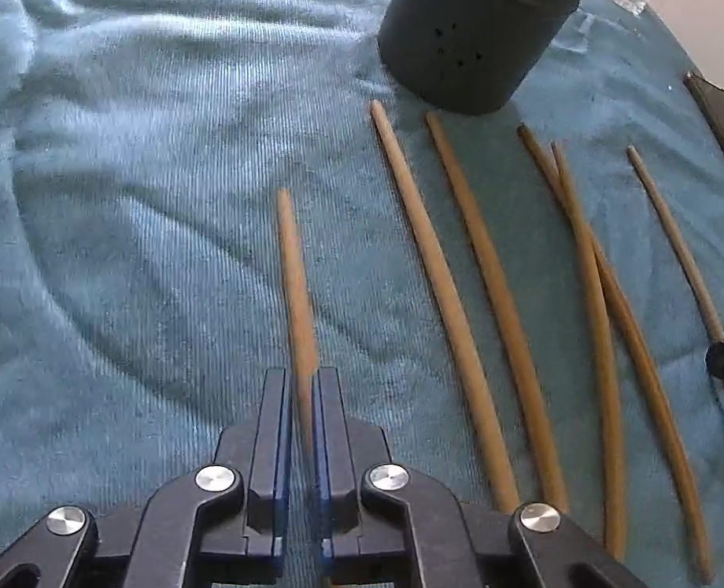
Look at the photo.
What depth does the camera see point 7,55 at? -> 0.154 metres.
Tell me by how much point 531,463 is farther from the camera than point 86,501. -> 0.047 metres.
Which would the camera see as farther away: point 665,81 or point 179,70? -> Point 665,81.
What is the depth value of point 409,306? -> 0.165 metres.
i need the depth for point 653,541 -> 0.156 metres.
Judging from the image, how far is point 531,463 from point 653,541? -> 0.079 metres.
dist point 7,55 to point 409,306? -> 0.206 metres.
